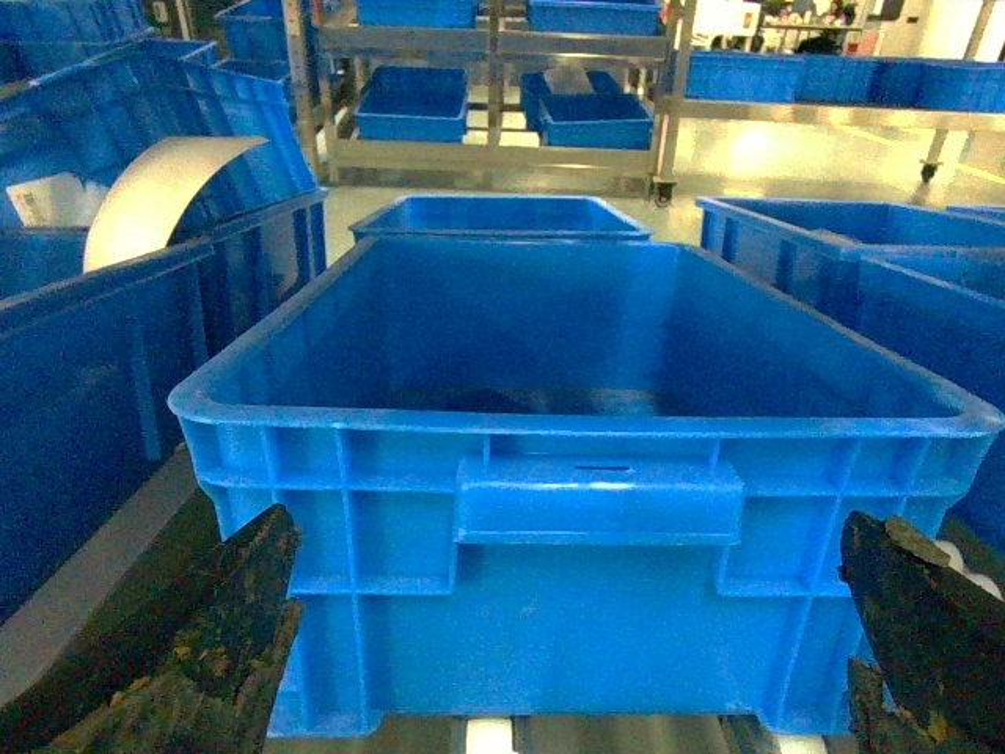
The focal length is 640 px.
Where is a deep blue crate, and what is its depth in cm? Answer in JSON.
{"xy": [584, 459], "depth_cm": 22.6}
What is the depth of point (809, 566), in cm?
25.5
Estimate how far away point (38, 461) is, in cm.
37.0
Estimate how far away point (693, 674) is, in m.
0.282
